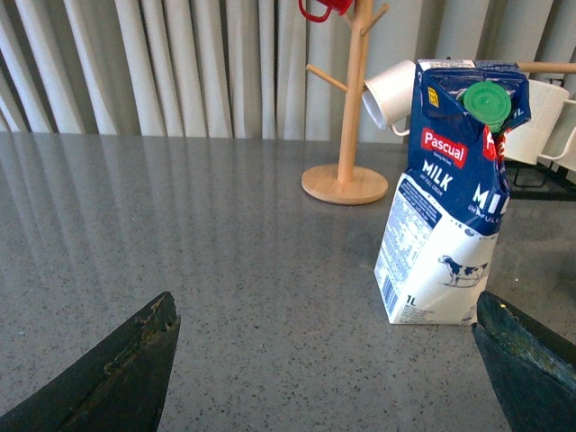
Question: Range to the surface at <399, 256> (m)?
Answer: 0.296

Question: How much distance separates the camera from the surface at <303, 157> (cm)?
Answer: 66.9

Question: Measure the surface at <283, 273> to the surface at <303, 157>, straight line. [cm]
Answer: 35.8

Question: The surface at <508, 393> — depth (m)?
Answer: 0.085

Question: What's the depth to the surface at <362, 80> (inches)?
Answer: 17.9

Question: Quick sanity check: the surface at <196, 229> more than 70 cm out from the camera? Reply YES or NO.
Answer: NO

